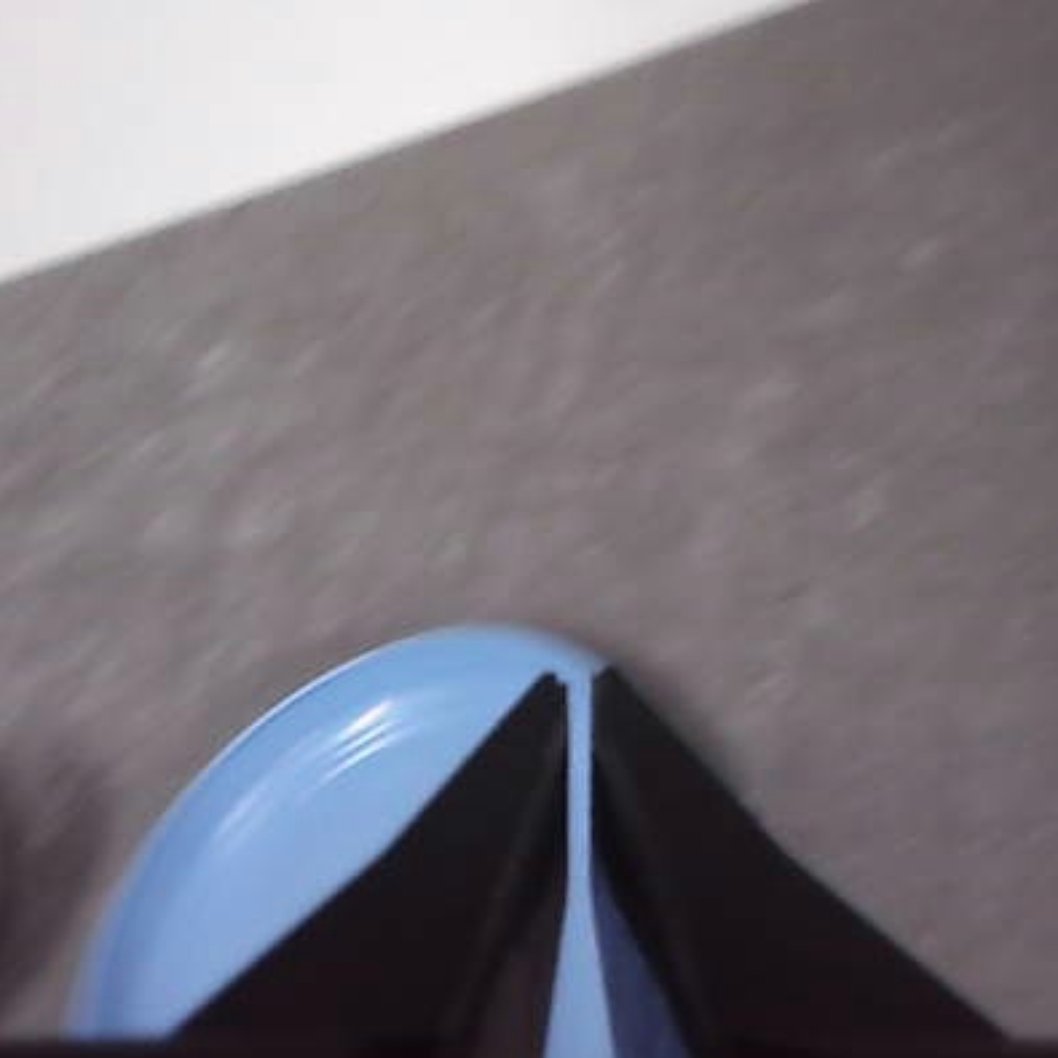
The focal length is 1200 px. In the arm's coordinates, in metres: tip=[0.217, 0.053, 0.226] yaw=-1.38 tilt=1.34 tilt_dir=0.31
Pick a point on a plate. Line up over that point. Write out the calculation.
Plate: pixel (322, 815)
Where the gripper would land: below the image
Gap right in the image: about -0.190 m
Gap up in the image: about 0.167 m
Image right, in the arm's axes = (cos(yaw), sin(yaw)) = (cos(-1.38), sin(-1.38)) = (0.190, -0.982)
Image up, in the arm's axes = (-sin(yaw), cos(yaw)) = (0.982, 0.190)
Move = gap right * image right + gap up * image up = -0.190 * (0.190, -0.982) + 0.167 * (0.982, 0.190) = (0.128, 0.218) m
New position = tip + move = (0.217, 0.053) + (0.128, 0.218) = (0.345, 0.271) m
Distance to move = sqrt(0.128^2 + 0.218^2) = 0.253 m
Lined up before moving (within 0.02 m)? 0.253 >= 0.02, so no
